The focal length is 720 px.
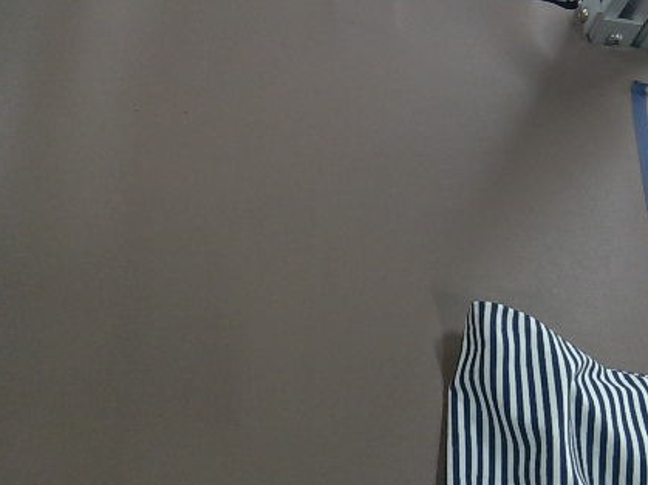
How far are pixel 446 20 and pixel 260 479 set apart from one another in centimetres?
30.7

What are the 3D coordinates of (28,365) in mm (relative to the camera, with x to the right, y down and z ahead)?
(-136, 57, 344)

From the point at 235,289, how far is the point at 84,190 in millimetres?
96

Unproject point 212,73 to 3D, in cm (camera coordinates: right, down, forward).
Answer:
(-6.4, -9.8, 43.0)

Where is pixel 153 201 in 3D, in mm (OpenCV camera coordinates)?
(-89, -21, 389)

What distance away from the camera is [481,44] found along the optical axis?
46.0cm

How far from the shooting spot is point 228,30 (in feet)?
1.462

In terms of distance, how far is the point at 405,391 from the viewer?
0.353 metres

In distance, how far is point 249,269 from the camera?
1.232 feet

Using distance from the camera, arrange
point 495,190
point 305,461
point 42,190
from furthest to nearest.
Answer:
point 495,190 > point 42,190 > point 305,461

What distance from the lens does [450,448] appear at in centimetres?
34.0

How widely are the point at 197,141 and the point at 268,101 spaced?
0.160 ft

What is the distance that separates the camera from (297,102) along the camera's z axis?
16.78 inches

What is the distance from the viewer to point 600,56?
464 millimetres

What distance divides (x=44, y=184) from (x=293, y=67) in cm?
15.5

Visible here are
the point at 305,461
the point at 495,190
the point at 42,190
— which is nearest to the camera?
the point at 305,461

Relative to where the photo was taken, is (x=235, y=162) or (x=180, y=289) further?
(x=235, y=162)

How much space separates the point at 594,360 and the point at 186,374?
0.210 m

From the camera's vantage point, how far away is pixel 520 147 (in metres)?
0.427

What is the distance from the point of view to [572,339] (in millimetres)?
374

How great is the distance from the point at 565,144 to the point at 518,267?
0.093m

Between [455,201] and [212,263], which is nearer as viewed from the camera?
[212,263]

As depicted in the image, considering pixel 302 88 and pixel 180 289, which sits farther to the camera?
pixel 302 88
